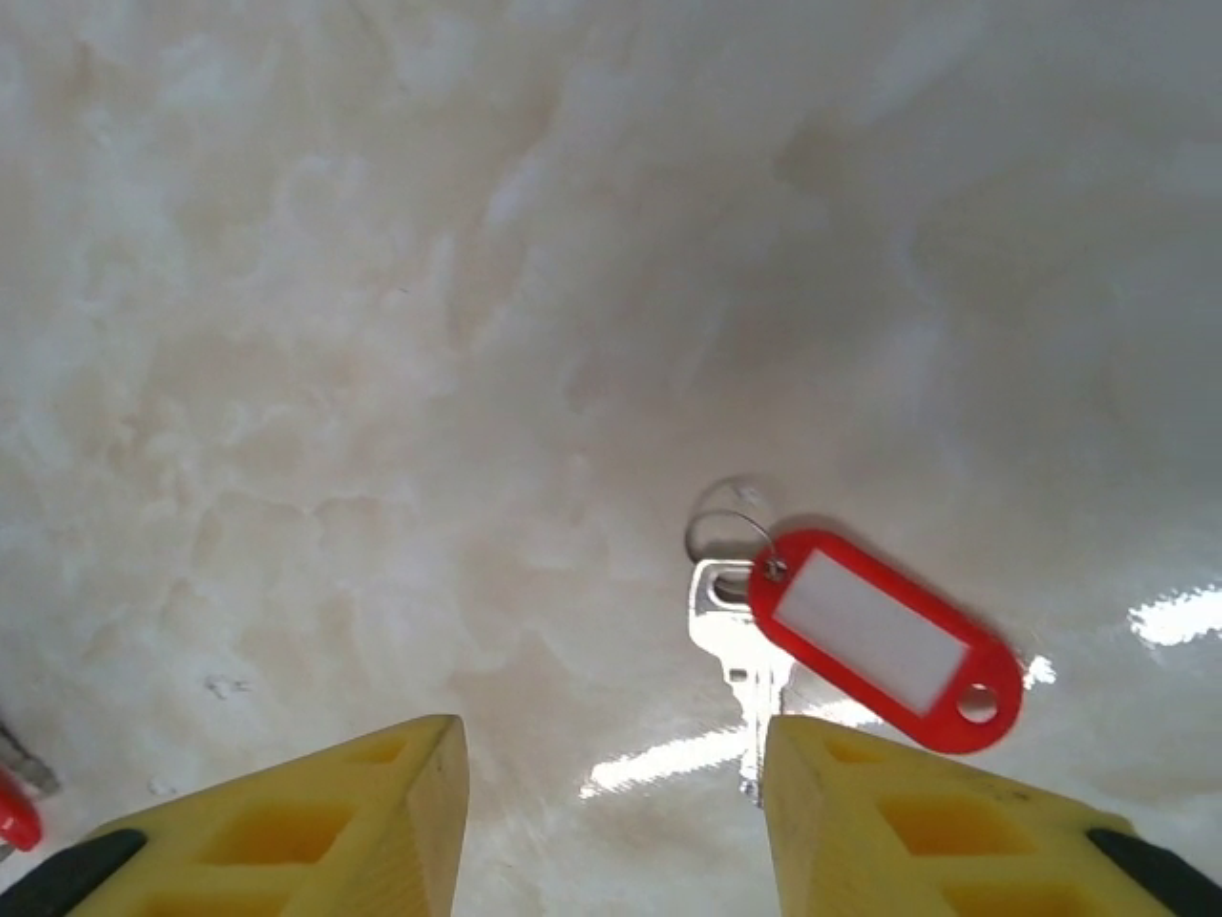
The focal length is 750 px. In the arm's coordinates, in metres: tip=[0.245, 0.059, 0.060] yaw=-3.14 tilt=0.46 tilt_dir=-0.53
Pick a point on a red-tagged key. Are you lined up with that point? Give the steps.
Red-tagged key: at (883, 637)
Going straight down, the gripper lands at: (723, 598)
Error right in the picture ≈ 0.028 m
Error up in the picture ≈ -0.003 m
Picture right, in the arm's axes = (cos(yaw), sin(yaw)) = (cos(-3.14), sin(-3.14)) = (-1.000, -0.002)
Picture up, in the arm's axes = (-sin(yaw), cos(yaw)) = (0.002, -1.000)
Move = error right × picture right + error up × picture up = 0.028 × (-1.000, -0.002) + (-0.003) × (0.002, -1.000) = (-0.028, 0.003) m
Goal = tip + move = (0.245, 0.059) + (-0.028, 0.003) = (0.217, 0.062) m
Distance to move = √((-0.028)² + 0.003²) = 0.028 m
Lined up (within 0.02 m)? 0.028 ≥ 0.02, so no
